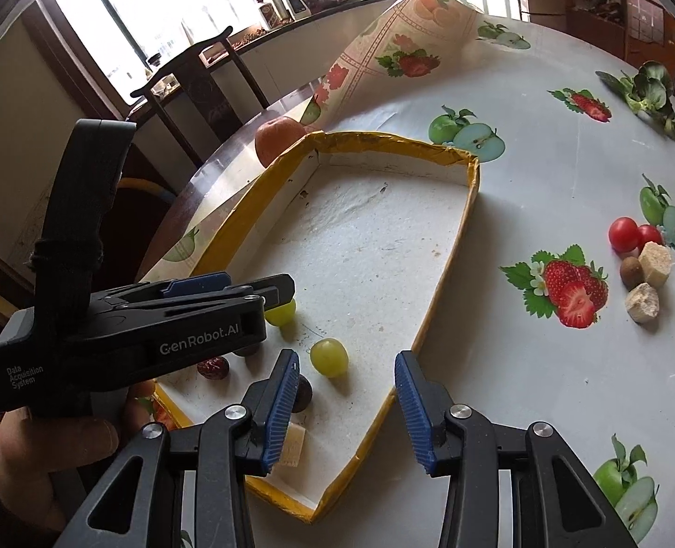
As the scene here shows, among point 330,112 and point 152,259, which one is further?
point 152,259

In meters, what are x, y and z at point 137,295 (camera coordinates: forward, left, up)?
(0.145, 0.122, -0.012)

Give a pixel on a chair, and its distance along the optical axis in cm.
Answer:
(196, 86), 83.5 cm

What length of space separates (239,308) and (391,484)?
0.138 m

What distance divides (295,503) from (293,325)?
0.133 m

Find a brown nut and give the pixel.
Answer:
(632,271)

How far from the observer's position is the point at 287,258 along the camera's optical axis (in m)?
0.262

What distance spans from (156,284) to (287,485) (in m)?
0.162

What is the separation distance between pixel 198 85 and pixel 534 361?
123.5 cm

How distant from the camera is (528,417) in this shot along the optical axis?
133 millimetres

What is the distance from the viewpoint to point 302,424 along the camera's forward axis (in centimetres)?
17.6

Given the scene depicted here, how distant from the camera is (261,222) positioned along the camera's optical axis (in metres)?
0.277

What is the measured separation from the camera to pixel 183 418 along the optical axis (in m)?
0.171

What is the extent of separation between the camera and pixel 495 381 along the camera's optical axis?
154mm

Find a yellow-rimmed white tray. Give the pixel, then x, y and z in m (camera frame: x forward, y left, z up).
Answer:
[383,249], at (0.233, -0.037, 0.020)

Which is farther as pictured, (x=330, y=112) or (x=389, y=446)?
(x=330, y=112)

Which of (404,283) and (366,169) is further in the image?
(366,169)

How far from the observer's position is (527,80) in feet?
0.822

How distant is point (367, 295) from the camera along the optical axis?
0.707 feet

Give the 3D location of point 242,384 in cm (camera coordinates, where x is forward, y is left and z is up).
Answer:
(20.7, 7.5, -8.6)
